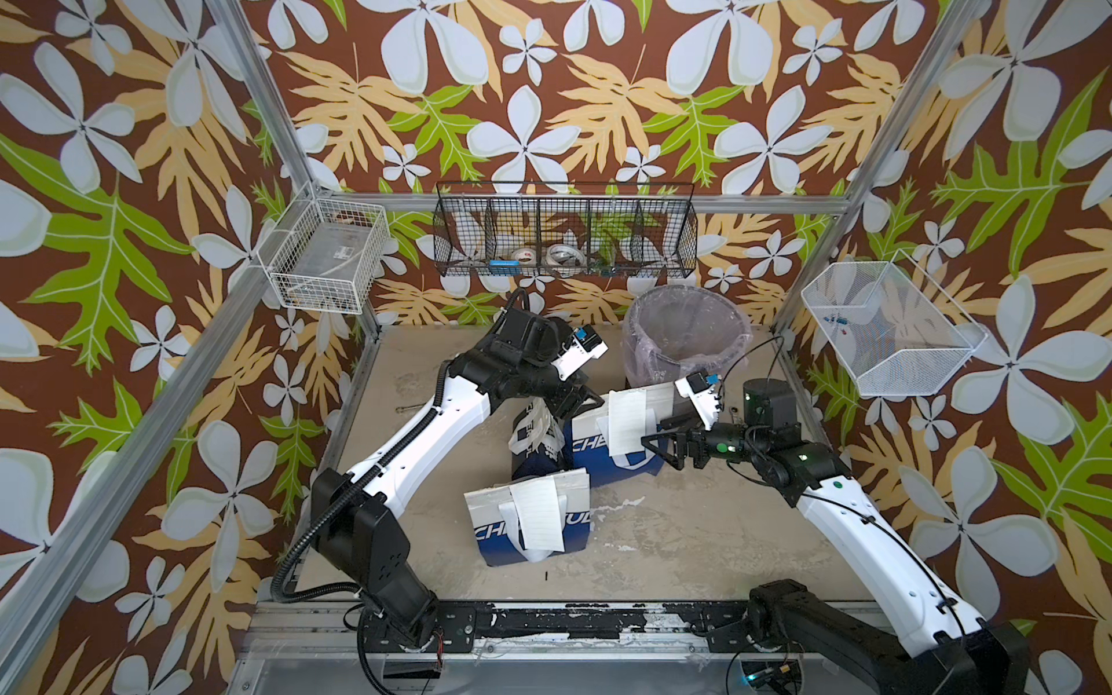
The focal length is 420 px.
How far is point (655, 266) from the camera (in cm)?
110.5
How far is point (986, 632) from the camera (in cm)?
39.9
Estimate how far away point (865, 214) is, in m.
0.939
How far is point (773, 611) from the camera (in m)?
0.646
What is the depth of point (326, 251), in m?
0.876
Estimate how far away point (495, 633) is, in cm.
75.4
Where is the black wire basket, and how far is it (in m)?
(490, 228), 0.985 m
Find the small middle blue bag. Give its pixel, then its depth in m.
(537, 461), 0.843 m
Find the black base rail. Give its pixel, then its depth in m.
(726, 626), 0.756 m
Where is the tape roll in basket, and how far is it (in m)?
(564, 258), 0.989 m
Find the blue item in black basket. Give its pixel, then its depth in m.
(498, 266), 0.918 m
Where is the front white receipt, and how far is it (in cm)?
(536, 502), 67.8 cm
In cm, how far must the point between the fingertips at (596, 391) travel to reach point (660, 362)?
14.6
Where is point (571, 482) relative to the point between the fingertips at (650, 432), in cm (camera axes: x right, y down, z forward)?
-14.1, 6.9, -6.6
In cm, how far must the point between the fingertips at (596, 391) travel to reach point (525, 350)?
19.4
